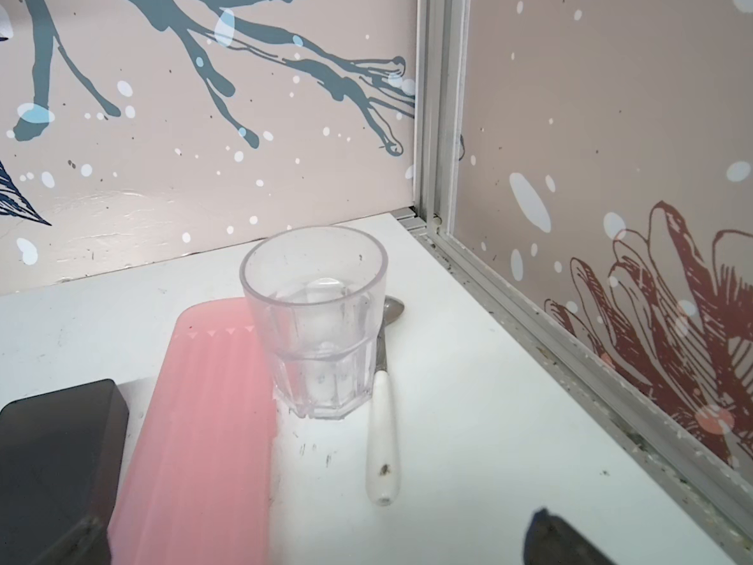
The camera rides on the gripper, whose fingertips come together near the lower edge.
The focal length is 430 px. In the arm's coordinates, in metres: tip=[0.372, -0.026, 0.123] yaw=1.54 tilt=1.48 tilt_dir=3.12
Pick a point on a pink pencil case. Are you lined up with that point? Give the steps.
Pink pencil case: pixel (197, 477)
Where the gripper would land if it went straight down: below the picture
Gap right in the picture ≈ -0.075 m
Gap up in the picture ≈ 0.101 m
Picture right, in the arm's axes = (cos(yaw), sin(yaw)) = (cos(1.54), sin(1.54)) = (0.031, 1.000)
Picture up, in the arm's axes = (-sin(yaw), cos(yaw)) = (-1.000, 0.031)
Move = gap right × picture right + gap up × picture up = -0.075 × (0.031, 1.000) + 0.101 × (-1.000, 0.031) = (-0.103, -0.072) m
Goal = tip + move = (0.372, -0.026) + (-0.103, -0.072) = (0.269, -0.098) m
Length of the move = √((-0.103)² + (-0.072)²) = 0.126 m
Lined up (within 0.02 m)? 0.126 ≥ 0.02, so no
